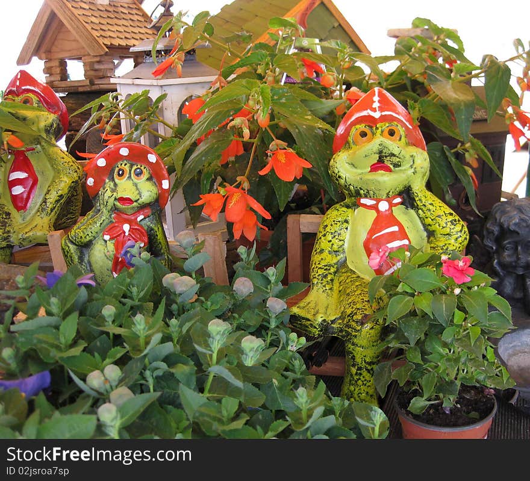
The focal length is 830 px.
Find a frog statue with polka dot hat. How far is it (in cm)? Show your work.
Location: (372, 230)
Edge pixels: (343, 396), (396, 102)
Apparent span = √((396 - 343)² + (396 - 102)²) = 299 px
Physical span ≈ 34.9 cm
Depth = focal length · physical span / apparent span = 830 · 34.9 / 299 = 96.9 cm
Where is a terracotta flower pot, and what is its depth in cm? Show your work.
Location: (441, 431)
Edge pixels: (401, 427), (489, 428)
Apparent span = √((489 - 401)² + (428 - 427)²) = 88 px
Physical span ≈ 9.4 cm
Depth = focal length · physical span / apparent span = 830 · 9.4 / 88 = 88.7 cm
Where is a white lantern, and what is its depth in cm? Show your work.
Location: (168, 112)
Edge pixels: (161, 38), (187, 228)
Apparent span = √((187 - 161)² + (228 - 38)²) = 192 px
Physical span ≈ 27.7 cm
Depth = focal length · physical span / apparent span = 830 · 27.7 / 192 = 119.7 cm
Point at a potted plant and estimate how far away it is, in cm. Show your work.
Location: (440, 343)
Edge pixels: (427, 253), (455, 435)
Apparent span = √((455 - 427)² + (435 - 253)²) = 184 px
Physical span ≈ 19.6 cm
Depth = focal length · physical span / apparent span = 830 · 19.6 / 184 = 88.4 cm
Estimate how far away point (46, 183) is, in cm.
113.4
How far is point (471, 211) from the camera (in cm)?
126.9
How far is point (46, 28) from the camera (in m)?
1.58
